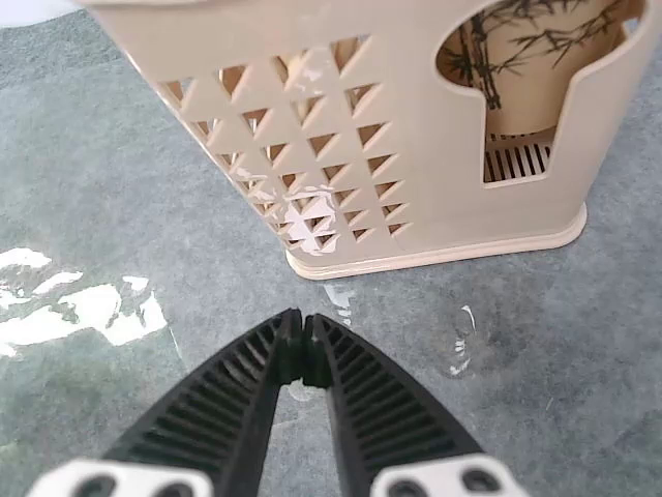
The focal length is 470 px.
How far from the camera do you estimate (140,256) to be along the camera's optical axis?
270mm

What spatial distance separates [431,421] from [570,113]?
10.0cm

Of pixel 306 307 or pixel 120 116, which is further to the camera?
pixel 120 116

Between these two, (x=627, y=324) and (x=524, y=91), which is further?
(x=627, y=324)

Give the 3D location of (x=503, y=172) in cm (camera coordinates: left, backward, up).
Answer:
(-6.0, -17.3, 2.8)

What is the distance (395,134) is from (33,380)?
237 millimetres

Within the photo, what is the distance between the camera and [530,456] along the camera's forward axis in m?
0.178

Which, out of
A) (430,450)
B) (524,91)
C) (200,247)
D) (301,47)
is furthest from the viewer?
(200,247)

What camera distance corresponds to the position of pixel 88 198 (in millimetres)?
302

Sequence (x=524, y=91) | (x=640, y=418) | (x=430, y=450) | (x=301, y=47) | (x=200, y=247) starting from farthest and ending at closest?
(x=200, y=247), (x=640, y=418), (x=524, y=91), (x=301, y=47), (x=430, y=450)

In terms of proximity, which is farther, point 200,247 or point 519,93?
point 200,247

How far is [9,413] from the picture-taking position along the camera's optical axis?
24.6 centimetres

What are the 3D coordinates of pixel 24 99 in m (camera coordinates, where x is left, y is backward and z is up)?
(0.252, -0.371, 0.119)

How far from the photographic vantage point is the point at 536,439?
0.590ft

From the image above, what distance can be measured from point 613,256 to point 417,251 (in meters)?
0.084

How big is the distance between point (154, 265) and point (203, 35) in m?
0.180

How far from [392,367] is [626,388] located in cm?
12.4

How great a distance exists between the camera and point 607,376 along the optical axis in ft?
0.601

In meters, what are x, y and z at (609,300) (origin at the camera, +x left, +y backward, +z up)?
(-0.112, -0.195, -0.021)

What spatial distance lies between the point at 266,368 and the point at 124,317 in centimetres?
17.7

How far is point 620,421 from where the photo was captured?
175 millimetres

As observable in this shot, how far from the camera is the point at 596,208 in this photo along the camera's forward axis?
0.214m

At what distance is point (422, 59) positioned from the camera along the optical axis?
4.63 inches
